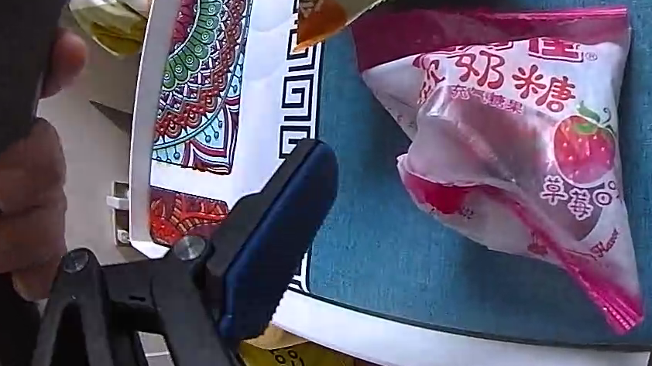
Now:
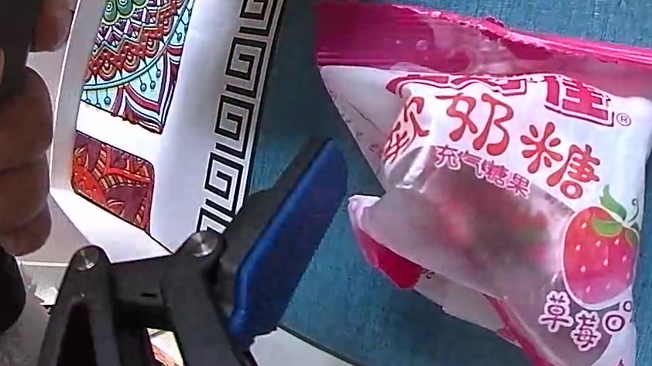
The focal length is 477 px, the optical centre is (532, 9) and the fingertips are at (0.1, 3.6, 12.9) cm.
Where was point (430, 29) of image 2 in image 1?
[440, 24]
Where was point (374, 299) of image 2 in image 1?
[432, 257]
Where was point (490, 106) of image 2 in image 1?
[486, 58]
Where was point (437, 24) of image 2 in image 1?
[444, 18]
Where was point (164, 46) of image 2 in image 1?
[222, 100]
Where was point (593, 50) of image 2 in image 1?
[562, 14]
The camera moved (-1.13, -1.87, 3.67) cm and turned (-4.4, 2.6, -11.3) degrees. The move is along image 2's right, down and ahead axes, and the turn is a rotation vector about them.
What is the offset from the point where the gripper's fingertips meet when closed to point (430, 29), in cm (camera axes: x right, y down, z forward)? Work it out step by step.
In image 1: (440, 24)
Lens distortion: small
Corrected for the turn = (440, 24) rotated by (4.4, -2.6, 11.3) degrees = (420, -33)
Disparity in y = -33 - 29 = -62 px
Pixels from centre = -33 - 9 = -42 px
Depth = (focal length * move down - pixels from centre * move ahead) / disparity = (477 * (-1.87) - (-42) * 3.67) / (-62) = (-891.99 - (-154.14)) / (-62) = -737.85 / (-62) = 11.9 cm
Right of the camera = (x - centre x) * depth / focal length = (430 - 532) * 11.9 / 477 = -2.5 cm
Down from the camera = (y - centre y) * depth / focal length = (29 - 9) * 11.9 / 477 = 0.5 cm
Offset = (right, down, depth) - fingertips = (-2.5, 0.5, 11.9) - (0.1, 3.6, 12.9) = (-2.6, -3.1, -1.0) cm
Is that point where the fingertips would close? no
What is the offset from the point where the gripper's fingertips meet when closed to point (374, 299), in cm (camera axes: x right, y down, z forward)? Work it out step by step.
In image 1: (432, 257)
Lens distortion: too large to triangulate
Depth ≈ 12.0 cm
Right of the camera ≈ -4.8 cm
Down from the camera ≈ 8.8 cm
Offset = (right, down, depth) - fingertips = (-4.8, 8.8, 12.0) - (0.1, 3.6, 12.9) = (-4.9, 5.2, -0.9) cm
Is that point where the fingertips would close? no
